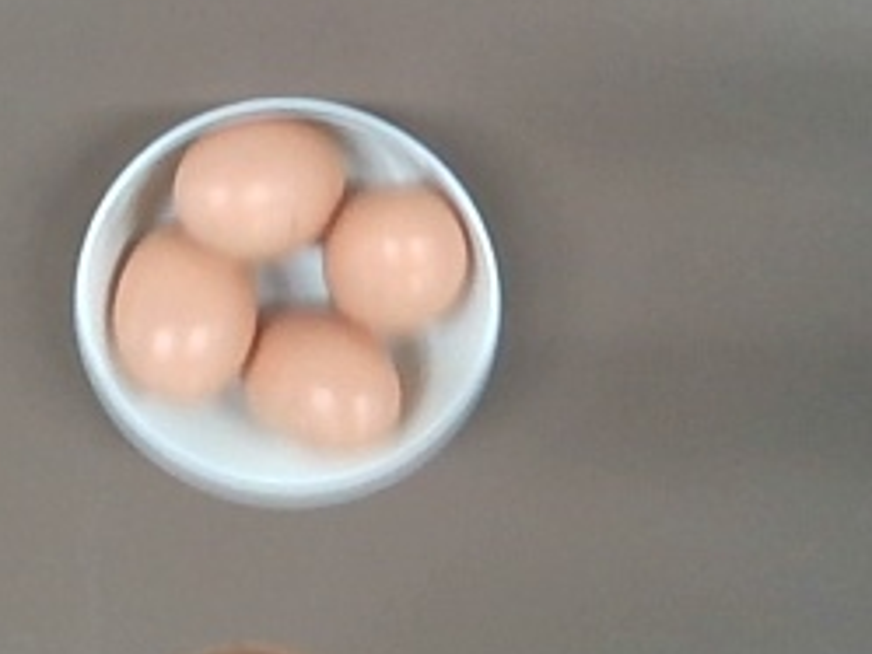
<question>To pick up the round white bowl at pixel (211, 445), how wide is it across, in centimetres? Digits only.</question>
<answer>12.2</answer>
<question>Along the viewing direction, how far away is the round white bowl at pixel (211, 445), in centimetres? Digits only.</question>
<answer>40.4</answer>
